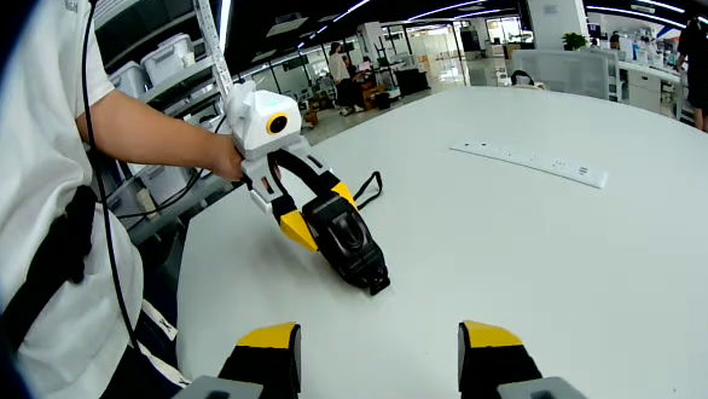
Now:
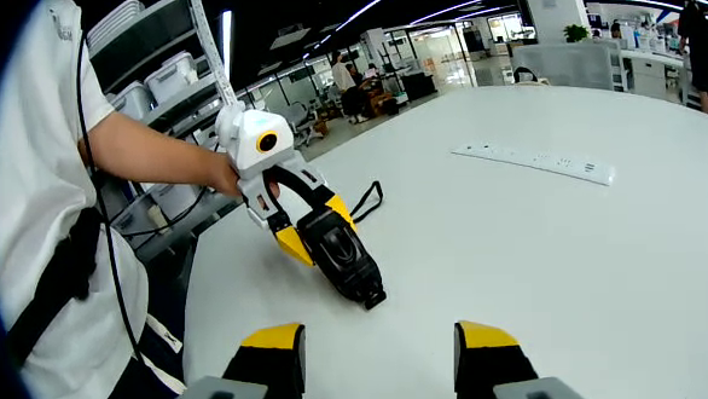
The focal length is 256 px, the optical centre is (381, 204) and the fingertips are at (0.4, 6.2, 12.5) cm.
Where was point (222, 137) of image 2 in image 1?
[231, 115]
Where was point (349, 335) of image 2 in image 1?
[352, 322]
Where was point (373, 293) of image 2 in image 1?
[377, 279]
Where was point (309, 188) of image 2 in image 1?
[315, 173]
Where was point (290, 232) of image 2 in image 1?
[295, 216]
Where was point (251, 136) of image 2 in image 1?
[263, 116]
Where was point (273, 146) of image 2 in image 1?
[282, 129]
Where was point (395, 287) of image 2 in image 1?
[398, 275]
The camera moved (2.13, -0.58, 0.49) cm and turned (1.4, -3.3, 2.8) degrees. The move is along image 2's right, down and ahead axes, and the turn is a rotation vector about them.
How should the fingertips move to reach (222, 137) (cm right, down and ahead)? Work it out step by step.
In image 1: (231, 115)
Lens distortion: large, but it has little effect on this depth
Without the rotation = (231, 115) rotated by (-1.4, 3.3, -2.8) degrees = (247, 131)
Parallax in x = 247 − 222 = 25 px
Pixels from centre = 247 − 381 = -134 px
Depth = (focal length × move right − pixels from centre × move ahead) / parallax = (256 × 2.13 − (-134) × 0.49) / 25 = (545.28 − (-65.66)) / 25 = 610.94 / 25 = 24.4 cm
Right of the camera ≈ -18.2 cm
Down from the camera ≈ -7.7 cm
Offset = (right, down, depth) − fingertips = (-18.2, -7.7, 24.4) − (0.4, 6.2, 12.5) = (-18.6, -13.9, 11.9) cm
Between the fingers? no
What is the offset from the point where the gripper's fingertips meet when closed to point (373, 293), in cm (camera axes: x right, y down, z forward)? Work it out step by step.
In image 1: (377, 279)
Lens distortion: small
Without the rotation = (377, 279) rotated by (-1.4, 3.3, -2.8) degrees = (396, 286)
Parallax in x = 396 − 373 = 23 px
Pixels from centre = 396 − 381 = 15 px
Depth = (focal length × move right − pixels from centre × move ahead) / parallax = (256 × 2.13 − 15 × 0.49) / 23 = (545.28 − 7.35) / 23 = 537.93 / 23 = 23.4 cm
Right of the camera ≈ -0.9 cm
Down from the camera ≈ 8.5 cm
Offset = (right, down, depth) − fingertips = (-0.9, 8.5, 23.4) − (0.4, 6.2, 12.5) = (-1.3, 2.3, 10.9) cm
Between the fingers? no
